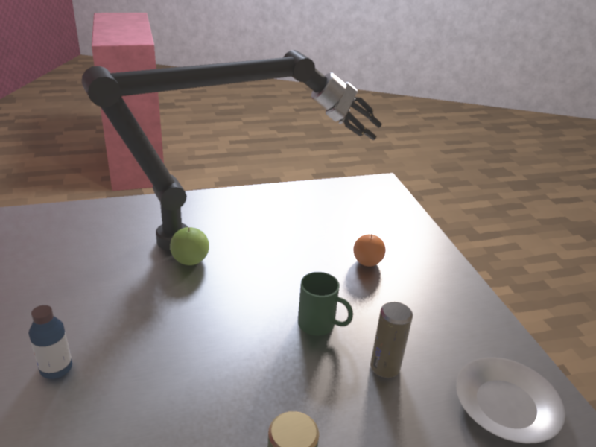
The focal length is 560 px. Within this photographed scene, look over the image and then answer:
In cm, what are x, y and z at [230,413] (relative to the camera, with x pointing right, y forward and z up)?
(-10.6, 88.4, -30.0)

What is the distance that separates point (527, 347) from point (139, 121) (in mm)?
2137

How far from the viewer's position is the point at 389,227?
1356 mm

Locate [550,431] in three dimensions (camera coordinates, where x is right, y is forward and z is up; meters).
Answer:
(0.392, 0.871, -0.324)

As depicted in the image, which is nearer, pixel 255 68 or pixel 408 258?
pixel 255 68

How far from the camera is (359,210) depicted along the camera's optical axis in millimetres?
1413

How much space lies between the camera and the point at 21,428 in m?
0.84

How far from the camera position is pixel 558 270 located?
250.1 centimetres

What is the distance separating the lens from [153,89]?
3.433 ft

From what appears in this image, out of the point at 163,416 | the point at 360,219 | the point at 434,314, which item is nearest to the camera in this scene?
the point at 163,416

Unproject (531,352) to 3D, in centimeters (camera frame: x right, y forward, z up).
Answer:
(43.2, 103.6, -23.8)

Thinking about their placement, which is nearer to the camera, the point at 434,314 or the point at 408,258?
the point at 434,314

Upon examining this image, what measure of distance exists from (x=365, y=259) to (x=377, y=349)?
0.932ft

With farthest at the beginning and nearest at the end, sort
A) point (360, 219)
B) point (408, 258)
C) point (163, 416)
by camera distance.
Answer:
point (360, 219) > point (408, 258) > point (163, 416)

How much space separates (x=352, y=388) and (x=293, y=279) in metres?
0.30

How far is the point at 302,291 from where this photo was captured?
1007 mm

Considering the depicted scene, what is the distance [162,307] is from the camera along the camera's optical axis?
1077 millimetres

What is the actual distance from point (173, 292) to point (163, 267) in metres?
0.08

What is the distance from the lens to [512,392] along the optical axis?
0.95m

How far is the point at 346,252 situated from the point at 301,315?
10.66 inches

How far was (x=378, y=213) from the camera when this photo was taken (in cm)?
140.7

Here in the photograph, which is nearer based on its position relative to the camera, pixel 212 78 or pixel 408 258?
pixel 212 78

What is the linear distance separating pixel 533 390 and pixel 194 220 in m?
0.80
